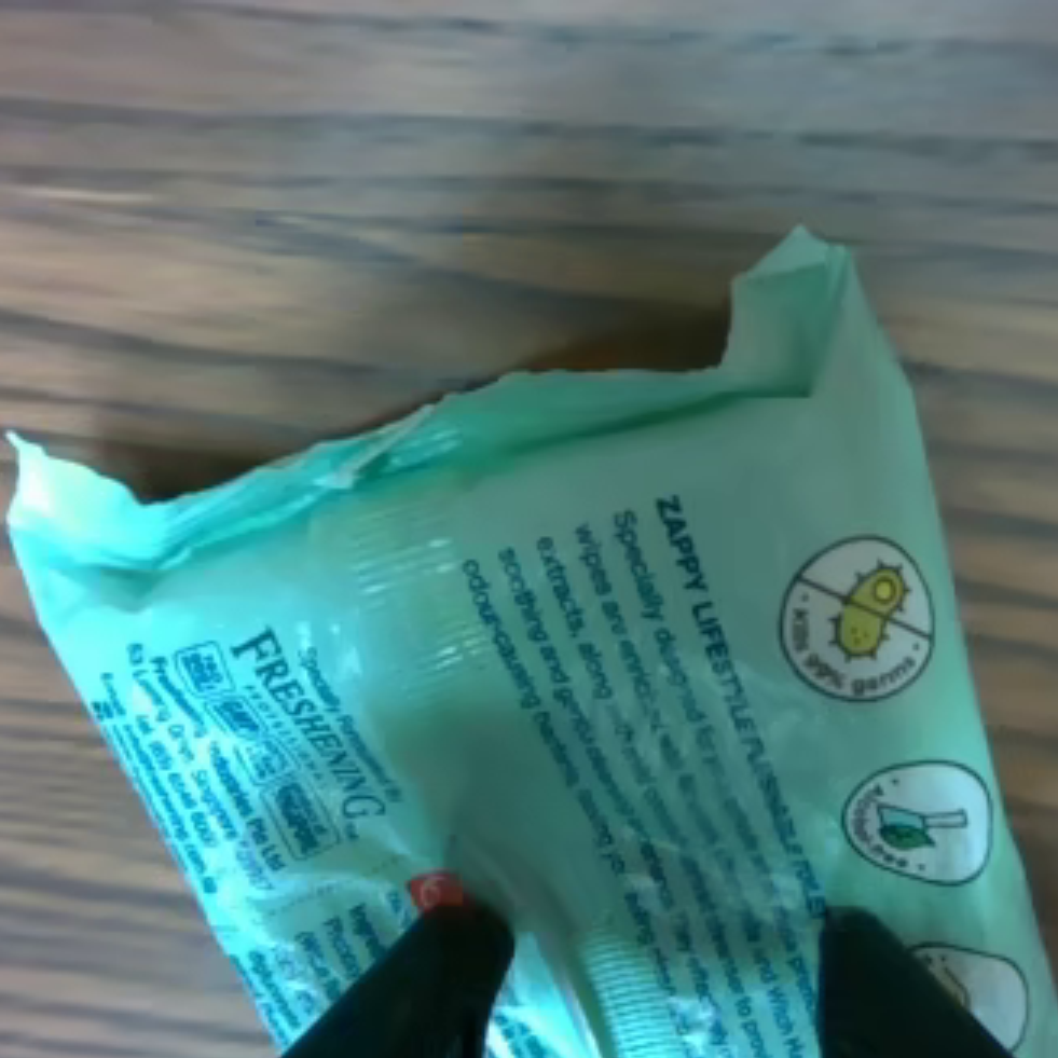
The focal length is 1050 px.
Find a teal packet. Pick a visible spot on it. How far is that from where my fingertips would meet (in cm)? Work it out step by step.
Where the fingertips would meet: pixel (658, 963), depth ≈ 9.5 cm
Teal packet: pixel (522, 661), depth ≈ 9.0 cm
Forward = object depth − fingertip depth = 9.0 − 9.5 = -0.5 cm
Right of the fingertips ≈ -1.2 cm
Down from the fingertips ≈ -2.8 cm
Distance = √(forward² + right² + down²) = √((-0.5)² + (-1.2)² + (-2.8)²) = 3.1 cm
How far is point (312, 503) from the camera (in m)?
0.09
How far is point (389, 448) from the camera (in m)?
0.09
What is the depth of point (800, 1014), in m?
0.10
